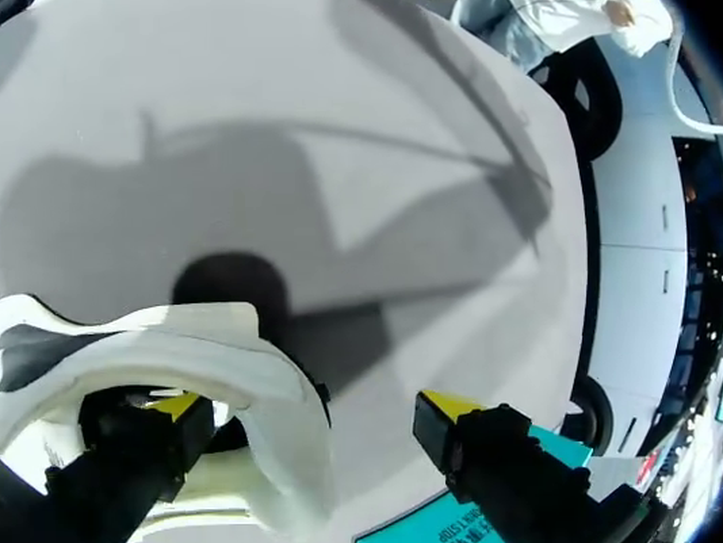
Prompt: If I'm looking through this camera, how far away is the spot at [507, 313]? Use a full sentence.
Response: The distance between the lens and the spot at [507, 313] is 31 cm.

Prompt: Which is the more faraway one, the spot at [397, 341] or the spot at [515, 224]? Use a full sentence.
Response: Between the spot at [397, 341] and the spot at [515, 224], the one lying at greater depth is the spot at [515, 224].

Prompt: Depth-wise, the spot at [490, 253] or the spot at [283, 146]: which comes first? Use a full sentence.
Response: Of the spot at [283, 146] and the spot at [490, 253], the one nearer the lens is the spot at [283, 146].

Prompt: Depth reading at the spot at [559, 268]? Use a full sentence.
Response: The distance from the camera to the spot at [559, 268] is 40 cm.

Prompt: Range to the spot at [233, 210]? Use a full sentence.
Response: The spot at [233, 210] has a depth from the camera of 15 cm.

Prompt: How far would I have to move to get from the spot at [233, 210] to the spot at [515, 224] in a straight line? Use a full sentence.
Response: The vector from the spot at [233, 210] to the spot at [515, 224] has a length of 30 cm.

